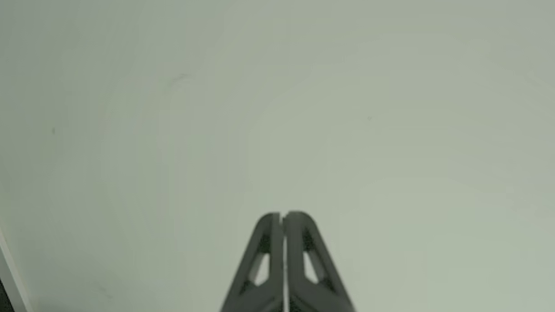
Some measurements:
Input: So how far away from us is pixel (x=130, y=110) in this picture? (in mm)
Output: 585mm
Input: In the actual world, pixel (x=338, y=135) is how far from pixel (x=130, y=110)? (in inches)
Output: 10.9in
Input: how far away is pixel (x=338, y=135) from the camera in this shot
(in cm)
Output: 59.7cm
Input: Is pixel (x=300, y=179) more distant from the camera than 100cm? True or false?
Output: false
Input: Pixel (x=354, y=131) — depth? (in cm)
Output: 59.4cm
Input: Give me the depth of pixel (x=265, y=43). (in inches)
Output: 21.4in
